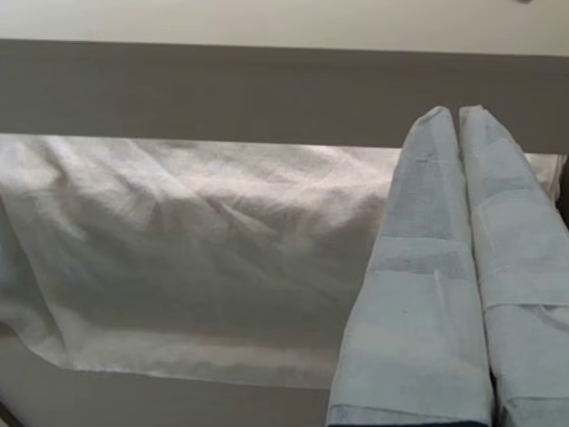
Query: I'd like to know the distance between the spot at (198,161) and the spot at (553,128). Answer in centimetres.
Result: 48.4 centimetres.
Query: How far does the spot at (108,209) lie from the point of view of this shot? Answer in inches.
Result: 34.1 inches.
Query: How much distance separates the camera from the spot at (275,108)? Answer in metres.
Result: 0.524 metres.
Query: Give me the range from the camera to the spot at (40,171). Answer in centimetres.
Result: 88.9 centimetres.
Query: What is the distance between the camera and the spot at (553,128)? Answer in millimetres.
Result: 485 millimetres.
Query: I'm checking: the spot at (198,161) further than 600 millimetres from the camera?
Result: Yep.
